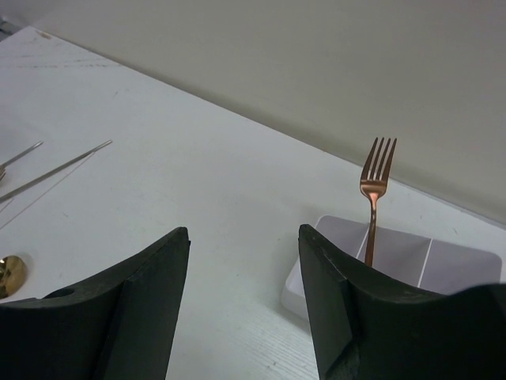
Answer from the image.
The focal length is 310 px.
Input: Estimate how much forward motion is left before the fingertips draw level with the gold fork at (x=371, y=198).
Output: Approx. 4.1 in
Input: Is the white container at (x=411, y=253) positioned less than 10 in from the arm's fingertips? Reply YES or NO.
Output: YES
Input: The gold fork at (x=371, y=198), left or right of the fingertips, and how much?
Output: Right: 4.6 in
